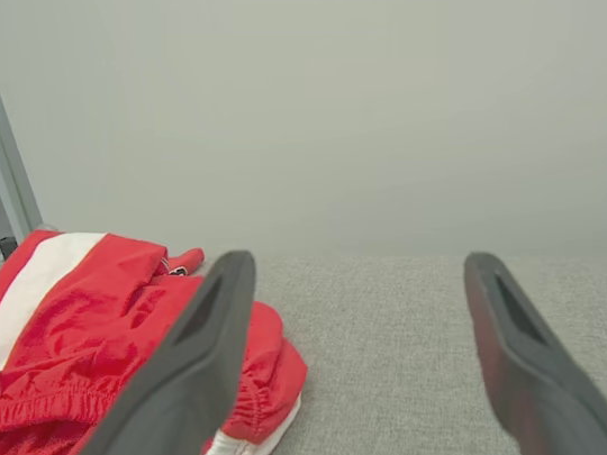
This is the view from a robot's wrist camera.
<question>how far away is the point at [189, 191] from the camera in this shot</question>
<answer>The camera is 31.8 in from the point at [189, 191].</answer>
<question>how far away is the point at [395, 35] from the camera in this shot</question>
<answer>The camera is 24.4 in from the point at [395, 35].</answer>
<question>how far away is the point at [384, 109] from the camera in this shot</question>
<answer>The camera is 26.0 in from the point at [384, 109].</answer>
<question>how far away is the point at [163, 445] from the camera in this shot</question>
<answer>The camera is 2.8 in from the point at [163, 445].</answer>
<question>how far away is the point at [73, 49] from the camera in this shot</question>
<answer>The camera is 30.3 in from the point at [73, 49].</answer>
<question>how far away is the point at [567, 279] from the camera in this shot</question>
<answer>The camera is 14.0 in from the point at [567, 279].</answer>
